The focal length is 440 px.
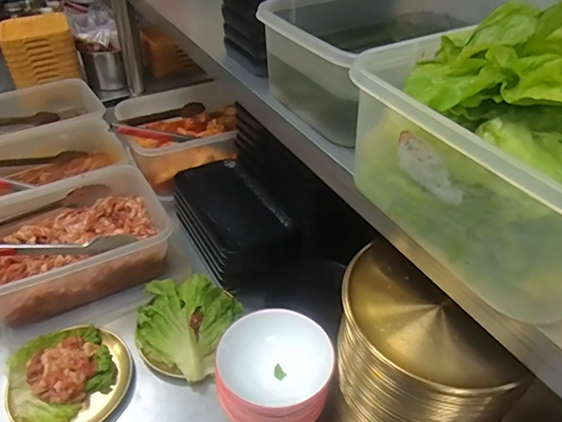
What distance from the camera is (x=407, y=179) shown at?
36.1cm

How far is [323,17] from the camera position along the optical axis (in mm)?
606

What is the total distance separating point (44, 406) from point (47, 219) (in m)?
0.321

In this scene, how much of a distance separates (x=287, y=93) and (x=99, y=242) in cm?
37.3

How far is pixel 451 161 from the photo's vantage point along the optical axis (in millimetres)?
315

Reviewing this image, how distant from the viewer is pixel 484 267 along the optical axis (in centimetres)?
32.7

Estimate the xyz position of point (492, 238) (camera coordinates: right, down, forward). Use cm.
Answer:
(13.8, 1.8, 30.9)

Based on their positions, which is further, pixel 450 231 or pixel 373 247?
pixel 373 247

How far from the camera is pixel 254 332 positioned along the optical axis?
0.543 metres

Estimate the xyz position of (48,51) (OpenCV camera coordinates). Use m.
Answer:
(-0.594, -0.407, 1.082)

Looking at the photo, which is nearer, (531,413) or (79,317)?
(531,413)

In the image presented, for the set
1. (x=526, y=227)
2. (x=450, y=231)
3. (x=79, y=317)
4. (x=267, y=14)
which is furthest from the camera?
(x=79, y=317)

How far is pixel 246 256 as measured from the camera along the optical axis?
2.224ft

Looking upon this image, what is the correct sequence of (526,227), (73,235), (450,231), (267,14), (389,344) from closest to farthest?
(526,227), (450,231), (389,344), (267,14), (73,235)

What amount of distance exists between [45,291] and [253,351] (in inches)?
13.02

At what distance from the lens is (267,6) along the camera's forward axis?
522 millimetres

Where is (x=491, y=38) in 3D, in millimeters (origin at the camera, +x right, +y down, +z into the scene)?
(148, -122, 338)

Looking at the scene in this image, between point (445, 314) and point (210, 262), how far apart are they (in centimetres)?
39.8

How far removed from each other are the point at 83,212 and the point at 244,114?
335 millimetres

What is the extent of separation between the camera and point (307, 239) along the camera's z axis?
0.682 m

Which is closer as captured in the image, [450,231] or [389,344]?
[450,231]

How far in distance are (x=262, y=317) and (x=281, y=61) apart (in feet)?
1.037

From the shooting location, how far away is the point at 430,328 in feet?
1.358
